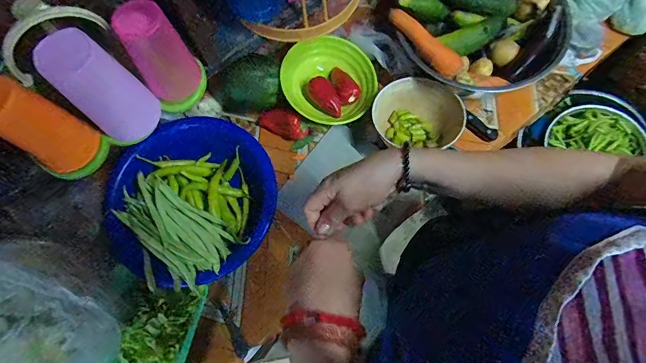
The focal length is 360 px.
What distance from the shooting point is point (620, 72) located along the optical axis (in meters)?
0.77

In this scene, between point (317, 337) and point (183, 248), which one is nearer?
point (317, 337)

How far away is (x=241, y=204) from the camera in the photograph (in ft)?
2.08

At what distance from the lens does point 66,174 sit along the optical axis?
0.45m

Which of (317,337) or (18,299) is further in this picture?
(18,299)

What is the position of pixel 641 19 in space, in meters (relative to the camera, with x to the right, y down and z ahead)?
(0.607, -0.308, 0.692)

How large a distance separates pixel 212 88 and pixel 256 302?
1.239ft

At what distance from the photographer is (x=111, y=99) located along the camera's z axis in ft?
1.41

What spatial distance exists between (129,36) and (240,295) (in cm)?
40.9

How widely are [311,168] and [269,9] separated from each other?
27.5cm

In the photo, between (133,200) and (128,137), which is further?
(133,200)

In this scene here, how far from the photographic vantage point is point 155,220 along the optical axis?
0.55 meters

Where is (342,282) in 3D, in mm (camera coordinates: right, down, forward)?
(18, 92, 332)

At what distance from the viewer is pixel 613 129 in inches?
30.12

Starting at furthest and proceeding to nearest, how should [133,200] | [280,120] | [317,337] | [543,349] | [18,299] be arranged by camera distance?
1. [280,120]
2. [133,200]
3. [18,299]
4. [317,337]
5. [543,349]

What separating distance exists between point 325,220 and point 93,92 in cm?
30.1

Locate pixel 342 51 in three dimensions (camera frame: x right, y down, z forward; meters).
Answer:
(0.036, -0.236, 0.658)

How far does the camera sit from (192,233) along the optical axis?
0.56 metres

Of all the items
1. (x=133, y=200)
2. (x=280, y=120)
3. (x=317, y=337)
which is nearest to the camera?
(x=317, y=337)

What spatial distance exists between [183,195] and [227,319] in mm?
219

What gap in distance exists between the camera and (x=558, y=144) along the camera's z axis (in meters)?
0.79

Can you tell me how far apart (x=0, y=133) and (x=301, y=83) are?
17.09 inches

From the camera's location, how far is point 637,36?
0.70 meters
